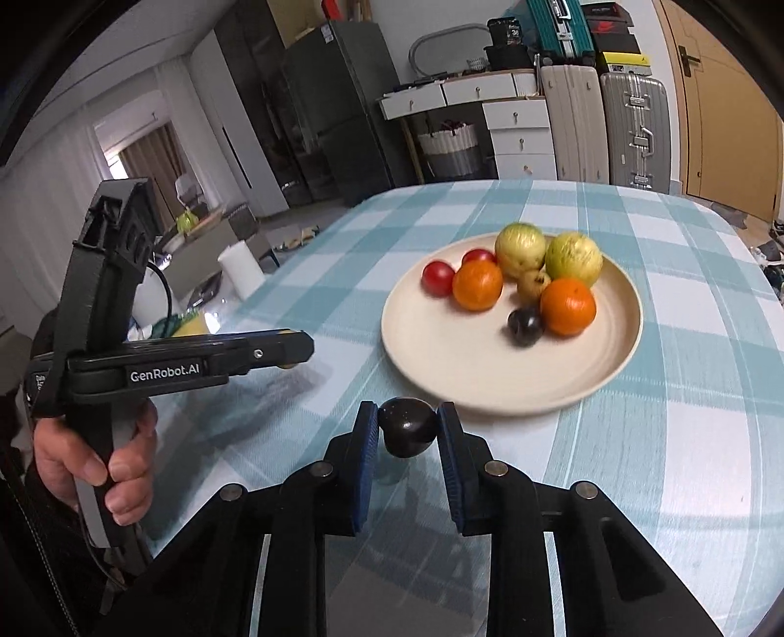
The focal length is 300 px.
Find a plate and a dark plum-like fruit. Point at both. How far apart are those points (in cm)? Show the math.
Plate: at (441, 353), depth ≈ 21.9 cm
Dark plum-like fruit: at (407, 426), depth ≈ 11.4 cm
Gap across the image ≈ 3.4 cm
Depth gap = 21.9 - 11.4 = 10.5 cm
Straight-line distance = √(gap across the image² + depth gap²) = √(3.4² + 10.5²) = 11.0 cm
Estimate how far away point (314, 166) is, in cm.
212.8
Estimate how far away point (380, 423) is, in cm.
12.2
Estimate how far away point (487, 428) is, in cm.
17.0
